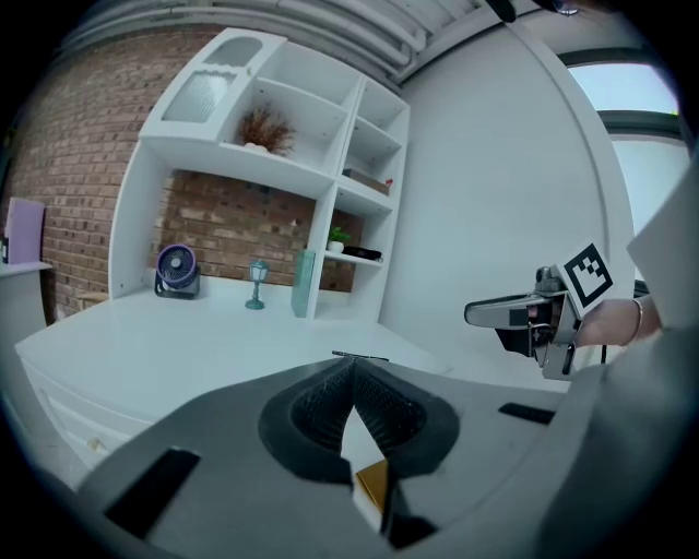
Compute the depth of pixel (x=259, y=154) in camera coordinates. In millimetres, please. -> 392 mm
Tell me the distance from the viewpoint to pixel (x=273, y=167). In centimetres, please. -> 46.5 cm
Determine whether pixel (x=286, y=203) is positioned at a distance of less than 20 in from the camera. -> no
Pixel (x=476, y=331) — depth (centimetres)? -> 52.3 cm
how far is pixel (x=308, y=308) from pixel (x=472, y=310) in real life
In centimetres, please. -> 49.1 cm
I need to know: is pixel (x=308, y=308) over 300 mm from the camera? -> yes
